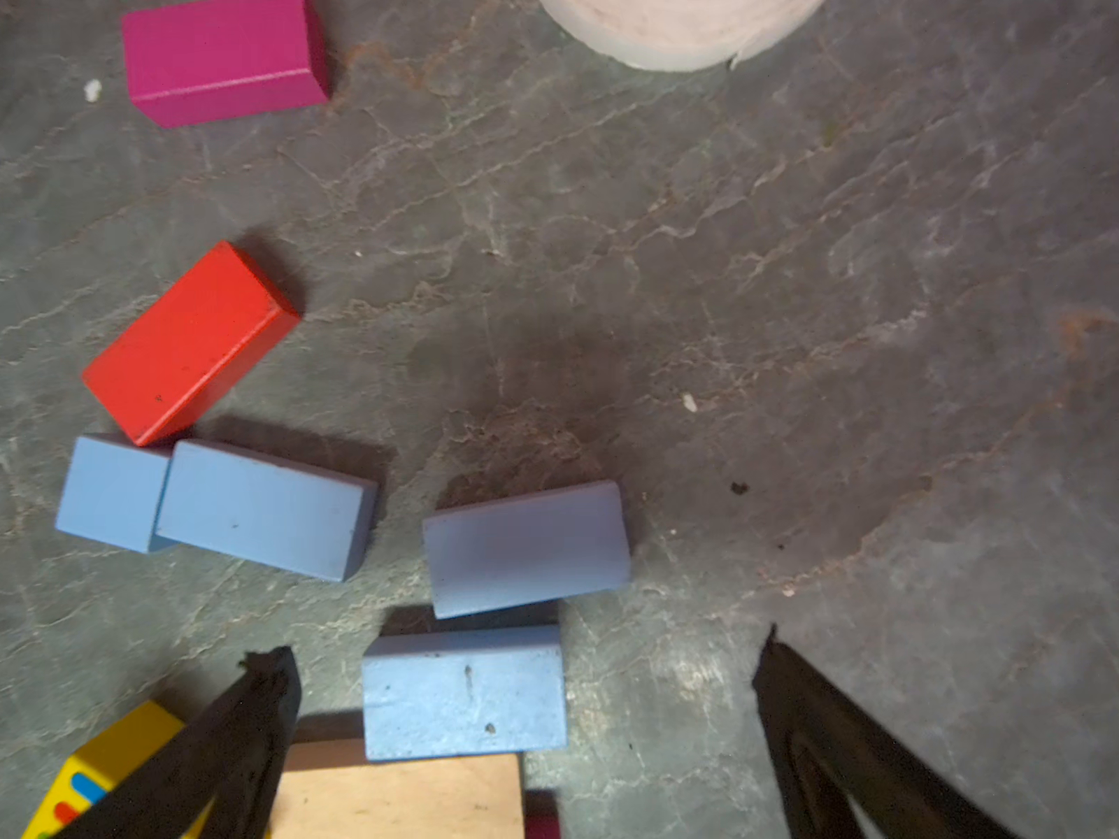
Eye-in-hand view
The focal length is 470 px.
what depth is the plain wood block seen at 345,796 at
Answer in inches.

I'd say 5.5 inches.

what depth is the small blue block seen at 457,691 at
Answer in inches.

I'd say 5.5 inches.

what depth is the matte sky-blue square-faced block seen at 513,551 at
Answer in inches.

I'd say 5.6 inches.

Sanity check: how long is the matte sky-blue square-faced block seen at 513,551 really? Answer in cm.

6.0 centimetres or so.

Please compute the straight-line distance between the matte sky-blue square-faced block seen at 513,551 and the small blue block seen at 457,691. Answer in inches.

Estimated: 1.6 inches.

